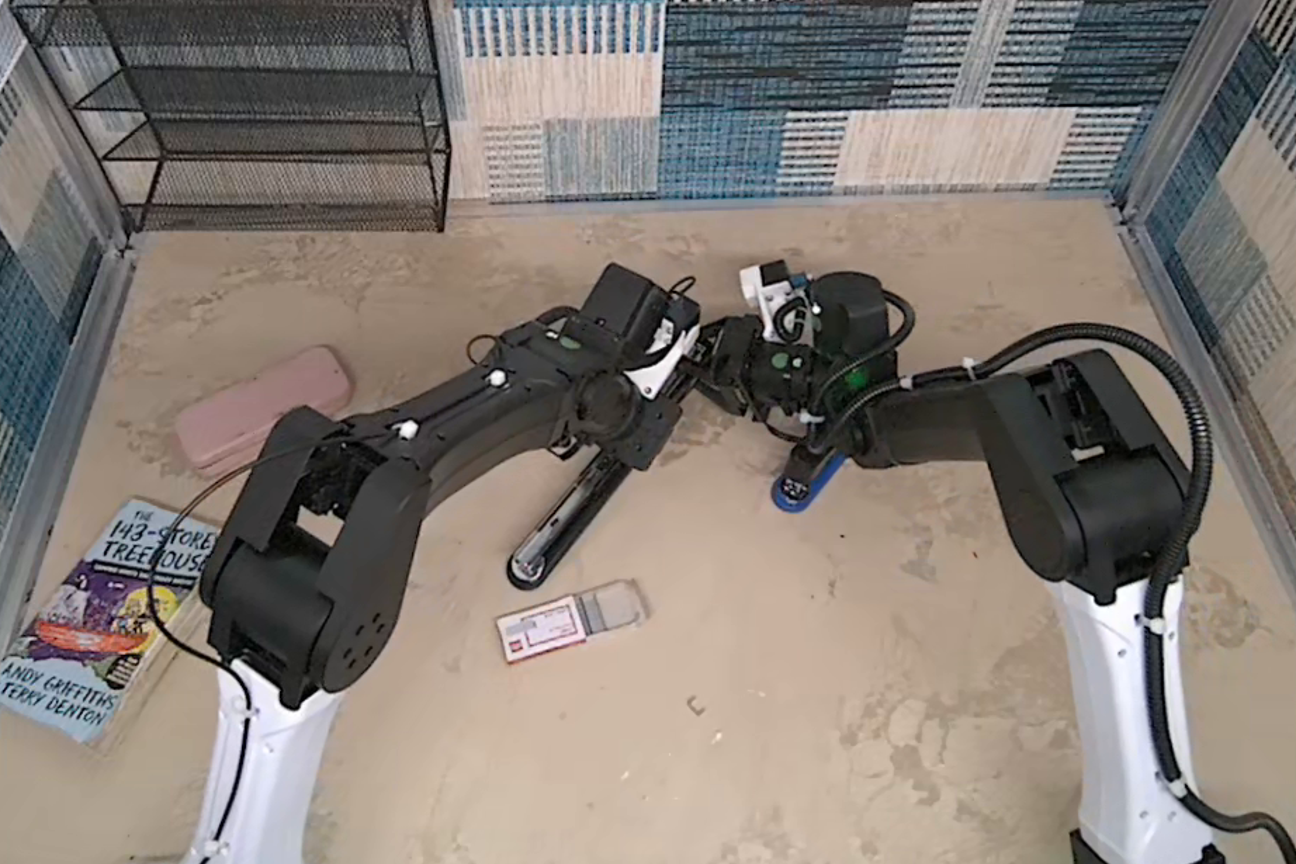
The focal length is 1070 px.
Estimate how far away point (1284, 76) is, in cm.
103.0
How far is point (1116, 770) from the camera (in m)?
0.65
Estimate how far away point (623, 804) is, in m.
0.83
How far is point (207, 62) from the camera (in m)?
1.12
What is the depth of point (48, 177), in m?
1.14
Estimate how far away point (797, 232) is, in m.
1.23
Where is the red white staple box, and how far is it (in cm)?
(550, 625), 90.5 cm
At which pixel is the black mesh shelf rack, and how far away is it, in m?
(229, 72), 1.125 m
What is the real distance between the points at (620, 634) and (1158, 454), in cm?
45.9
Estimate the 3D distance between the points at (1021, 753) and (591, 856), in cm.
35.3
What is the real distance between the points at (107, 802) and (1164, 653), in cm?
76.6
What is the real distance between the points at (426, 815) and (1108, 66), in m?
1.01
